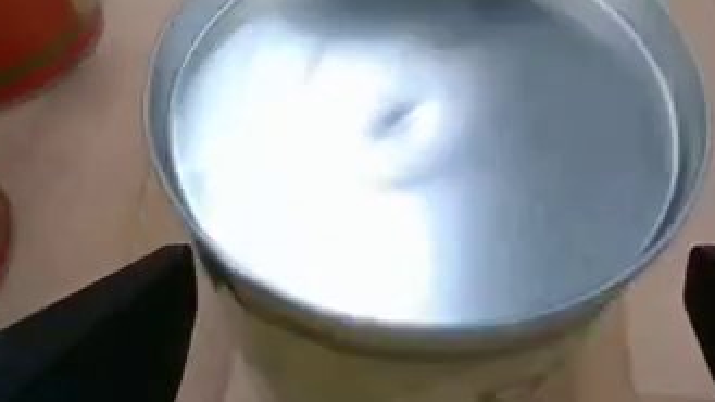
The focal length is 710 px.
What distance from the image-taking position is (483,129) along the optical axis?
0.295ft

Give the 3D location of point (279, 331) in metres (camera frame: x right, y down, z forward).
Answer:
(-0.009, 0.016, 0.089)

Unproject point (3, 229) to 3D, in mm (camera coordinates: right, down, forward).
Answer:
(-89, 7, 182)

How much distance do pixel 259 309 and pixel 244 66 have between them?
0.108 feet

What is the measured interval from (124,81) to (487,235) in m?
0.162

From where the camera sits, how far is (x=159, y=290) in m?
0.093

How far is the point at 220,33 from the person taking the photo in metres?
0.099

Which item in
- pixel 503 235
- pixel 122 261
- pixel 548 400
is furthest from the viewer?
pixel 122 261

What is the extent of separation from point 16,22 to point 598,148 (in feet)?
0.544

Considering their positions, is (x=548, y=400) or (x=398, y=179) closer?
(x=398, y=179)

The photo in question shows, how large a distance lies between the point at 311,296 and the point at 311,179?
0.61 inches

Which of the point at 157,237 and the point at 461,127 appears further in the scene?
the point at 157,237

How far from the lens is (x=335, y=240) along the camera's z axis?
8.2 centimetres

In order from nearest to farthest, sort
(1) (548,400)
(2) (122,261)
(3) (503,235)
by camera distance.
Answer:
(3) (503,235) < (1) (548,400) < (2) (122,261)

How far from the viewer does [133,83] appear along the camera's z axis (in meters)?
0.213

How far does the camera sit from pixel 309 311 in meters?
0.079

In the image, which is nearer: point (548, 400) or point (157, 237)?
point (548, 400)

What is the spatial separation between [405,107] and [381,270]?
0.077 feet

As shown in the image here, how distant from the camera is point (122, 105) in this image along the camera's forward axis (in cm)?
20.9

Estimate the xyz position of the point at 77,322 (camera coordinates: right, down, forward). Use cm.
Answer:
(-3.1, 1.3, 7.9)

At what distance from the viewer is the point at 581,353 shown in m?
0.165

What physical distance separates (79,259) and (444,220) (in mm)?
128

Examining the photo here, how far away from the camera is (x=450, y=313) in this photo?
77 millimetres
